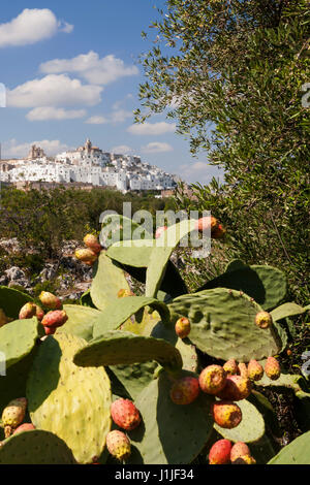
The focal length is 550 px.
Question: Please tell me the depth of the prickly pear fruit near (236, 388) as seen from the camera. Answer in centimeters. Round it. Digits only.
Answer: 100

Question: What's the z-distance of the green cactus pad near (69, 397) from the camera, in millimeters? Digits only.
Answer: 1028

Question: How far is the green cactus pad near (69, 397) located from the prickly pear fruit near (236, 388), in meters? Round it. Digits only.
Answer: 0.31

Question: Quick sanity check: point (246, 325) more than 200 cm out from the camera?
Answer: no

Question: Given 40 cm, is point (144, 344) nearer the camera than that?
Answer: no

